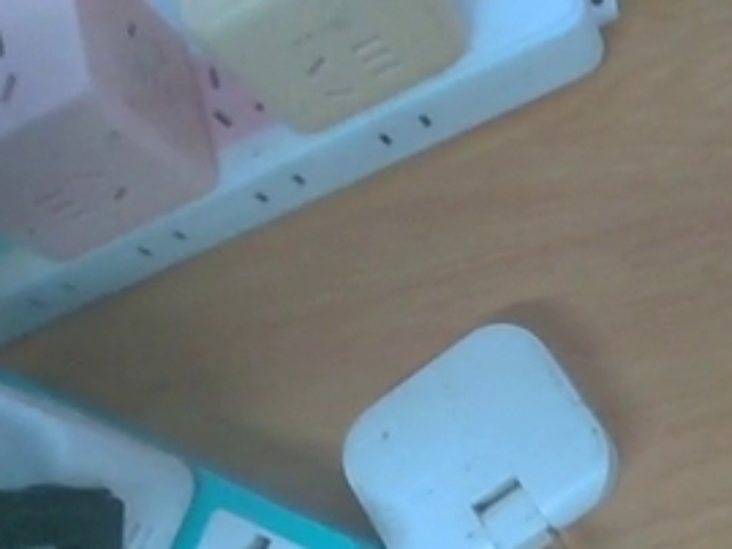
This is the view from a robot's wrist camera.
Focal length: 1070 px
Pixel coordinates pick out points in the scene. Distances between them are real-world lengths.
(1) Between the spot at pixel 518,180 and the spot at pixel 684,311, what's the distance?
Solution: 64 millimetres
(2) Between the spot at pixel 317,178 and the spot at pixel 9,99, what's the distance?
Solution: 88 millimetres
(3) Between the spot at pixel 572,240 and the spot at pixel 730,134, what's the distance?
Solution: 53 millimetres
(4) Distance of the spot at pixel 9,99 from the lens?
Solution: 280 millimetres
(5) Give the depth of the spot at pixel 684,311 relative to the camera.
Solution: 283 millimetres
